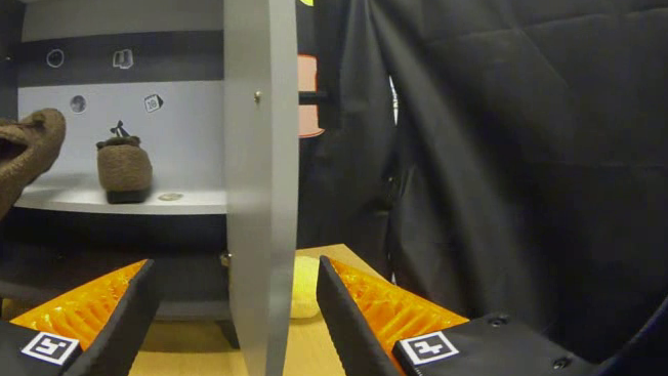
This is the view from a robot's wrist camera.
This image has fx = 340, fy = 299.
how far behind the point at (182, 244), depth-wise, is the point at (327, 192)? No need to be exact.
57 cm.
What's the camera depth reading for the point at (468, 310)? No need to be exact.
91 cm.
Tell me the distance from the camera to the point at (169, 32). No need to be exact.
58 cm.
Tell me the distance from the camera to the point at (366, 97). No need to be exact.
118 cm.
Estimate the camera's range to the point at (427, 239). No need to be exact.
108 cm.
